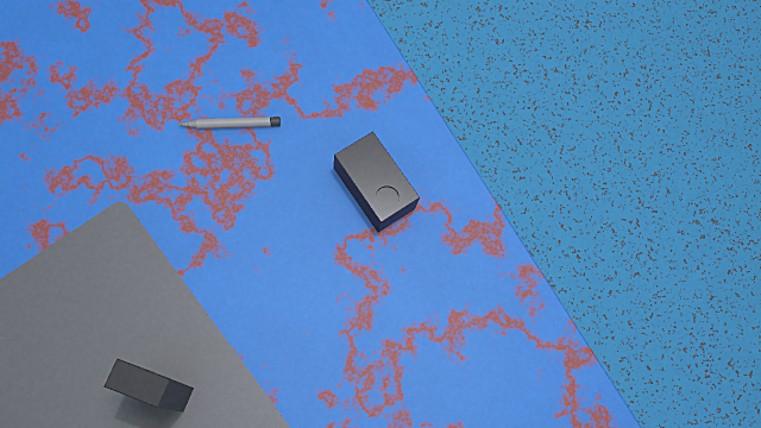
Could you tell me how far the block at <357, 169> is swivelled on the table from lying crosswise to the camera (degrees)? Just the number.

56

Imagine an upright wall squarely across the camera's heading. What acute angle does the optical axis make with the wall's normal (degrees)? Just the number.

74

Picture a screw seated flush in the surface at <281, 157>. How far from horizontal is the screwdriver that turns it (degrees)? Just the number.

90

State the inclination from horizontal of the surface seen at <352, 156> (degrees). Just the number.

0

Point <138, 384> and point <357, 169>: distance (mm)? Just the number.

244

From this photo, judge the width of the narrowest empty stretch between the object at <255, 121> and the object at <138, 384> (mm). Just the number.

209

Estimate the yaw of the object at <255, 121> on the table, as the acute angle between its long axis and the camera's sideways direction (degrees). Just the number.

4

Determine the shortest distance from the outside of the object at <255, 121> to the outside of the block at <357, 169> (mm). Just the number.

60

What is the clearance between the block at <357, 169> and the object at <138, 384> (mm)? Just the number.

198

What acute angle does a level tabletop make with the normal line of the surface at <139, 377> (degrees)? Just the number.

90

